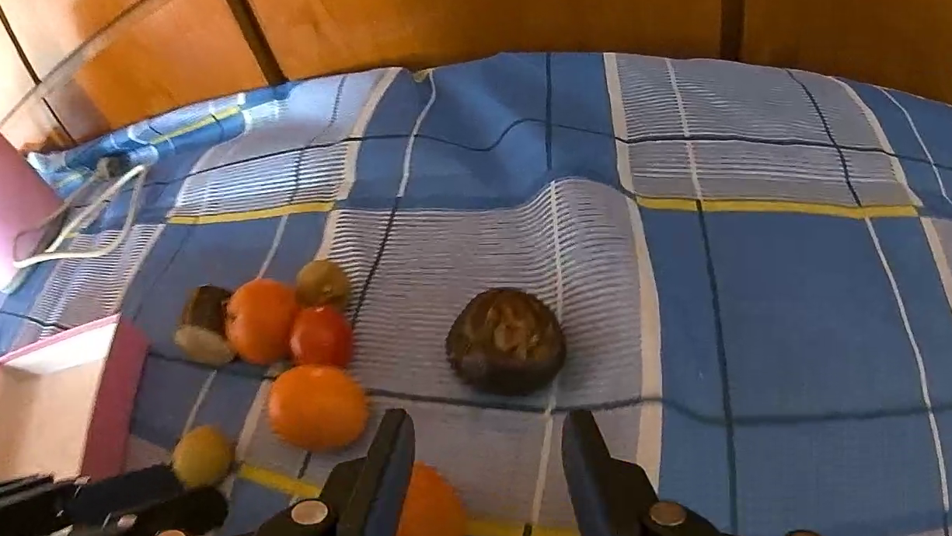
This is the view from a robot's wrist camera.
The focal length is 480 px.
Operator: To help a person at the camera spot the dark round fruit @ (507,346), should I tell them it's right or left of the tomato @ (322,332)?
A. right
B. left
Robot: A.
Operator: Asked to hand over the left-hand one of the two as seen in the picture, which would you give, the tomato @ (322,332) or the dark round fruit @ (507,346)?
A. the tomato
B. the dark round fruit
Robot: A.
